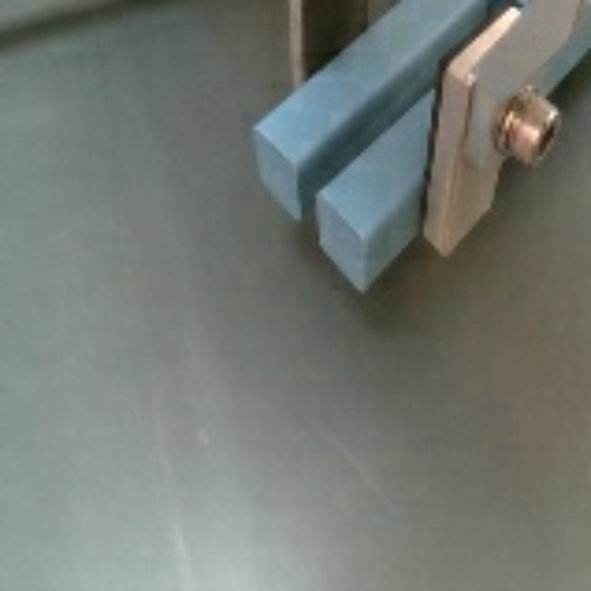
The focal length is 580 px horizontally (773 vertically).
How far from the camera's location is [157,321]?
159 millimetres

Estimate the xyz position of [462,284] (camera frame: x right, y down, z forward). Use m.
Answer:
(0.046, -0.002, 0.157)

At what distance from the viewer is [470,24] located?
0.164 meters

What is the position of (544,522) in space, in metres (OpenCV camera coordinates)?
(0.057, 0.039, 0.129)

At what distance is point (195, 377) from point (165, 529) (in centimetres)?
2.9

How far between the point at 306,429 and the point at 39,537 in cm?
6.3

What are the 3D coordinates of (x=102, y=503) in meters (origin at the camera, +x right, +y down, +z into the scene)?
(-0.044, 0.036, 0.140)

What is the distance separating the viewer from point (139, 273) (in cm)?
16.6

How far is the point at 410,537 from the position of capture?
0.130m

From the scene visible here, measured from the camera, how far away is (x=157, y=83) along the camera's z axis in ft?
0.652

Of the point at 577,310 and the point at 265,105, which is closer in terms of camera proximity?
the point at 577,310

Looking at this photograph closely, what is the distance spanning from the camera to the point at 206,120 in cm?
19.0

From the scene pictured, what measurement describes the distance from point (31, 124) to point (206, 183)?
0.063 metres

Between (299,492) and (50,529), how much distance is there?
2.22 inches

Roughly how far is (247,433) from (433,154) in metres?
0.066

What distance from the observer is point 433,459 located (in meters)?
0.137

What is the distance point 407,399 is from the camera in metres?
0.144

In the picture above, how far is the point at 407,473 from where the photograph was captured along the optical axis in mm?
136

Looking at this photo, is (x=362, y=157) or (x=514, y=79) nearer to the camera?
(x=514, y=79)

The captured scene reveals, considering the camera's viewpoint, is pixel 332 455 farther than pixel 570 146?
No

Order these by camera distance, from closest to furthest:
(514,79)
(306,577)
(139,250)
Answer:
(514,79) < (306,577) < (139,250)

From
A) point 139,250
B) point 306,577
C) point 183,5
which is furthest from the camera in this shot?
point 183,5

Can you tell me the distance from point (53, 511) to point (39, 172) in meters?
0.083
